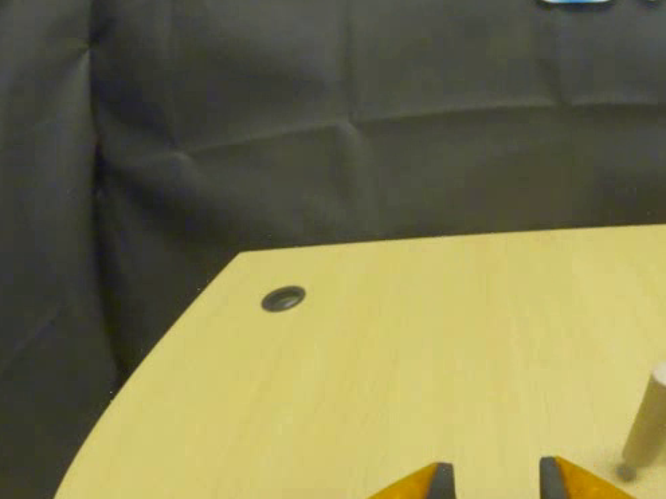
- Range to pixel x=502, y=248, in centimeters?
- It's about 50.9 cm away.
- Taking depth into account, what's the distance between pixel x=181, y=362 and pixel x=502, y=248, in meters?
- Around 0.423 m, point to point.
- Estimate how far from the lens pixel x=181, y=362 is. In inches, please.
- Its depth is about 17.6 in.
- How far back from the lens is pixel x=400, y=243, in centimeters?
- Around 58.9 cm.
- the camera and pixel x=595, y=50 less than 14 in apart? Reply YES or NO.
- NO.
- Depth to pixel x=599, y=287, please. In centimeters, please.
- I'd say 38.2 cm.
